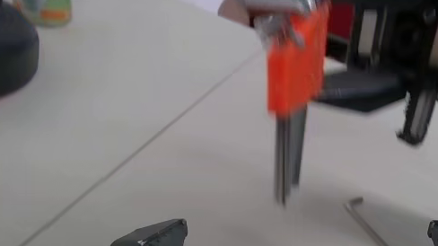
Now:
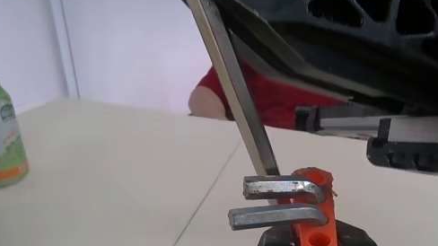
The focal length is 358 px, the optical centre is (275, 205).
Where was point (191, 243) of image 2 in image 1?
[207, 109]
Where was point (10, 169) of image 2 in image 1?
[58, 11]
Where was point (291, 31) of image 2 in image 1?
out of view
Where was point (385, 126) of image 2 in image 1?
on the gripper
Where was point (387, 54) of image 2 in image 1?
on the gripper
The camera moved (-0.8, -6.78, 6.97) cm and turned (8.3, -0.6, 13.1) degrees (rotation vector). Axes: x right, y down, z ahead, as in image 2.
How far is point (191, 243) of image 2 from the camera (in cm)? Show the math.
Match in image 1: (207, 109)
Lens distortion: small
With the camera's turn undone = (207, 109) rotated by (-8.3, 0.6, -13.1) degrees = (199, 179)
Shift in y = 179 - 243 = -64 px
Pixels from centre = 179 - 205 = -26 px
Depth = (focal length × move down - pixels from centre × move ahead) / shift = (358 × (-6.78) - (-26) × 6.97) / (-64) = (-2427.24 - (-181.22)) / (-64) = -2246.02 / (-64) = 35.1 cm
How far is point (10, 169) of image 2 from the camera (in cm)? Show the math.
Match in image 1: (58, 11)
Lens distortion: too large to triangulate
Estimated depth ≈ 38.5 cm
